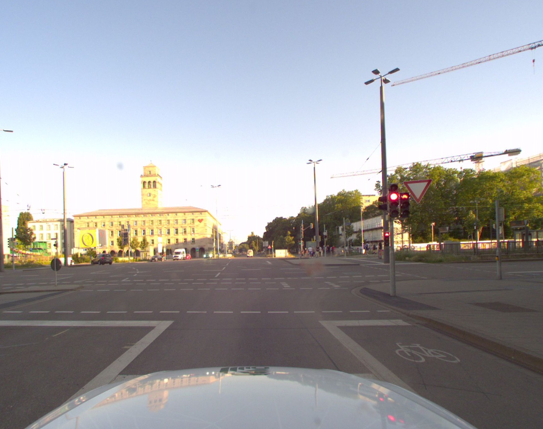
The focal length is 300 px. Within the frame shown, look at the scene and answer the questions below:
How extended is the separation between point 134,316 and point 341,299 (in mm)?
6194

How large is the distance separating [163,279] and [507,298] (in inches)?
573

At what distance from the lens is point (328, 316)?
278 inches

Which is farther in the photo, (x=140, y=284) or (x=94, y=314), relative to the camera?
(x=140, y=284)

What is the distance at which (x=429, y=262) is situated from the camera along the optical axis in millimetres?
25341

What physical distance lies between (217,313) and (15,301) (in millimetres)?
7096

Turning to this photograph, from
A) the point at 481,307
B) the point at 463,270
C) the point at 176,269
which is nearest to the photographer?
the point at 481,307

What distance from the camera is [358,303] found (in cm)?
890

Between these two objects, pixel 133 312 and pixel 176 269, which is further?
pixel 176 269

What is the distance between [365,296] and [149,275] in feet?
47.5

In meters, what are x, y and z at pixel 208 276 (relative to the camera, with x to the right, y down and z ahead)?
(-3.82, 3.66, 17.42)

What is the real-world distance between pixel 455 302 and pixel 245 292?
21.1ft

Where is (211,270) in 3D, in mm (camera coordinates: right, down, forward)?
(-4762, 4247, 22625)

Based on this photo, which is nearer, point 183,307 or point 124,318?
point 124,318

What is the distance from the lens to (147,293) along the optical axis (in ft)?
34.8

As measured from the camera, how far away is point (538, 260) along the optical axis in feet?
81.4

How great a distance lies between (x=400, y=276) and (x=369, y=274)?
66.9 inches

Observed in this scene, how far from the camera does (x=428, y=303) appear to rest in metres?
8.63

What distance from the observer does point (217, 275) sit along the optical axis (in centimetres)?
1805

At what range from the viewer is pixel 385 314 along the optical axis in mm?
7450

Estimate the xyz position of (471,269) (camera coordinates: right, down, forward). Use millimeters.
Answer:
(11826, 3355, 19223)

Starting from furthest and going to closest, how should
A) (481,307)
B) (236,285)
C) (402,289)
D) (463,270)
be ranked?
(463,270) > (236,285) > (402,289) > (481,307)

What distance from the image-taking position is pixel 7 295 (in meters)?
10.9
